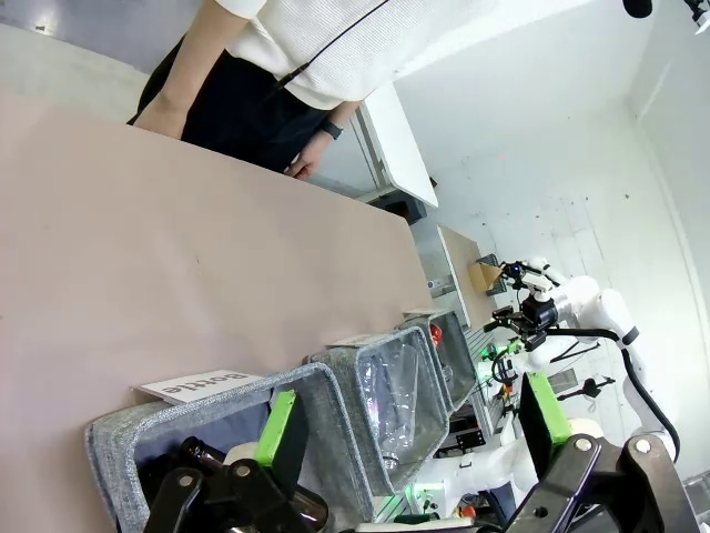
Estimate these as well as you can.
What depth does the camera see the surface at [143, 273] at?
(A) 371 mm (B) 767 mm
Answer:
(A)
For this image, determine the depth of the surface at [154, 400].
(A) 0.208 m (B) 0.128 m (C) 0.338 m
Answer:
(C)
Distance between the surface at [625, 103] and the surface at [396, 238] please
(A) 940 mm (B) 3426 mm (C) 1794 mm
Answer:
(B)
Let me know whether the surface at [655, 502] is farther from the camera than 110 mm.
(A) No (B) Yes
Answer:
(A)
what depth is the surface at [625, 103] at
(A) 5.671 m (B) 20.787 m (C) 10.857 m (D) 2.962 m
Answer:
(D)
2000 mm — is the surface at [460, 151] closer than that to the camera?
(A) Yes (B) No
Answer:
(B)
